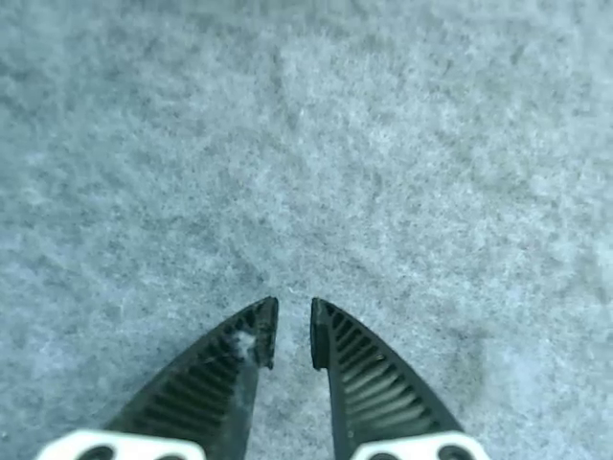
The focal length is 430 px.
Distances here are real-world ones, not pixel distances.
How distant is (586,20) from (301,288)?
152 mm

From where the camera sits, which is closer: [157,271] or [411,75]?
[157,271]

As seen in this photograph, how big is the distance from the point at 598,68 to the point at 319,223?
126 millimetres

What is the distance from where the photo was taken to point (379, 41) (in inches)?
5.82

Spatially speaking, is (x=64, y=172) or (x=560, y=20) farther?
(x=560, y=20)

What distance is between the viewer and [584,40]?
16.6 cm

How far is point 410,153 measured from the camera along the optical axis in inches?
5.77

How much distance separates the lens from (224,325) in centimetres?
10.8

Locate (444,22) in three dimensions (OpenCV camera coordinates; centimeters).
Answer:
(4.5, -7.4, 15.4)

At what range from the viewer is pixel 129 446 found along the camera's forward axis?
0.233ft

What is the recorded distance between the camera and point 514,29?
16.0 centimetres

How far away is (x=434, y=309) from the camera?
14.4cm

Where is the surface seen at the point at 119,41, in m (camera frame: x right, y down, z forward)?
(-0.059, -0.057, 0.130)

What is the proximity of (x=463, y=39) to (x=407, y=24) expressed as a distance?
0.070 feet

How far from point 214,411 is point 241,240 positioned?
57 millimetres

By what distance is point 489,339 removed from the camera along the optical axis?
0.147 meters

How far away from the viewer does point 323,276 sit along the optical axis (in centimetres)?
13.7

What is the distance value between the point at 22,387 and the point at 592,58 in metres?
0.221

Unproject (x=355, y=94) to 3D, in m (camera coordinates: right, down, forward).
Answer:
(0.013, -0.045, 0.144)

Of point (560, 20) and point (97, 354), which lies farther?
point (560, 20)

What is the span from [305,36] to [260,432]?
0.410 ft
